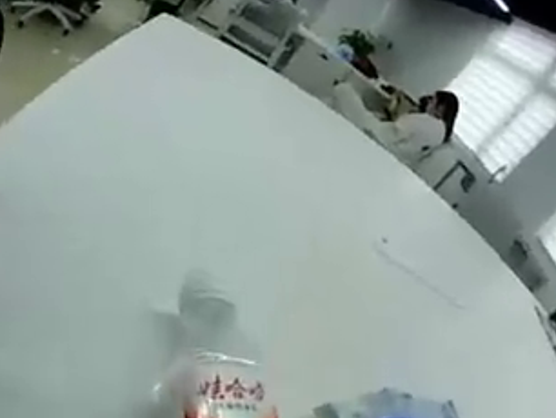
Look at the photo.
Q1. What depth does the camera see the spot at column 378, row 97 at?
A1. 321.1 cm

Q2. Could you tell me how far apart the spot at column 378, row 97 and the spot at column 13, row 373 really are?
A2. 340.7 cm

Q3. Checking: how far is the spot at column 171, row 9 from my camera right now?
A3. 322.6 cm

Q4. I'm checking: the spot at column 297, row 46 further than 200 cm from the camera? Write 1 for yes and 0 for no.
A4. 1

